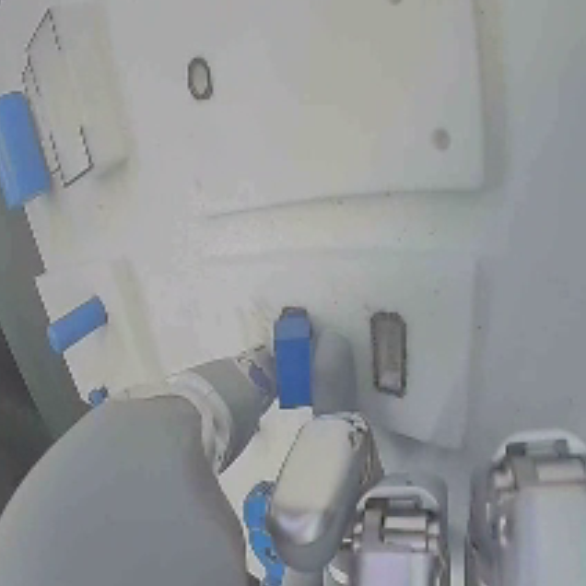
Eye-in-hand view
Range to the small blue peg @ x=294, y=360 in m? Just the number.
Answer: 0.120
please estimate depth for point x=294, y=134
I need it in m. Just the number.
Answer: 0.117
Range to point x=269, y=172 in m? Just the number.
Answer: 0.126
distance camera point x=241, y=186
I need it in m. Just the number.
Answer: 0.134
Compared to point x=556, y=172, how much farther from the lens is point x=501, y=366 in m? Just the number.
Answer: 0.021
